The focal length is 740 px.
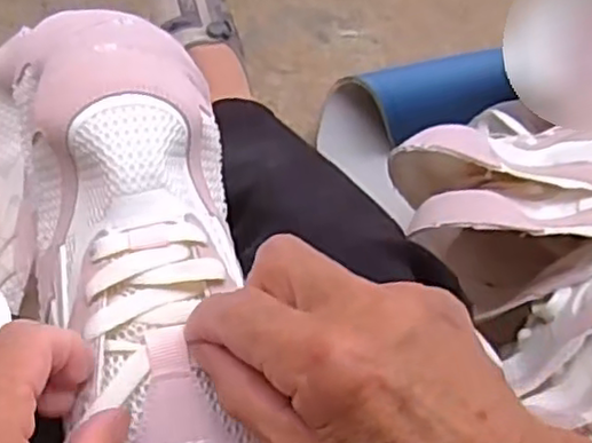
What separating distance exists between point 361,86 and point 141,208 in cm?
48.4

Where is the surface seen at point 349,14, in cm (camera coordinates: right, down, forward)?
(5.8, -24.0, 86.7)

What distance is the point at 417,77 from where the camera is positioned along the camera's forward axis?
71.6 cm

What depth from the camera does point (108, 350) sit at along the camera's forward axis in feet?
0.899

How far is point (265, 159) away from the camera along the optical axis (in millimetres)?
475

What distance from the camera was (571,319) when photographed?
18.84 inches

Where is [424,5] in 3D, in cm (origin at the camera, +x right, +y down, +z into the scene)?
(14.3, -25.2, 89.0)

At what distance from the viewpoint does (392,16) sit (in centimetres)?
87.9

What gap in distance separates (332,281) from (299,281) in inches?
0.44

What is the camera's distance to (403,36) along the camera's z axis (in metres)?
0.876

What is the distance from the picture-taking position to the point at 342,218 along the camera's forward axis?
37.6 cm

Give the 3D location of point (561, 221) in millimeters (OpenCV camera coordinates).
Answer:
(157, -1, 489)

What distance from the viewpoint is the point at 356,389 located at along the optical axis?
0.215 metres

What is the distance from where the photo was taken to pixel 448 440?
0.736ft
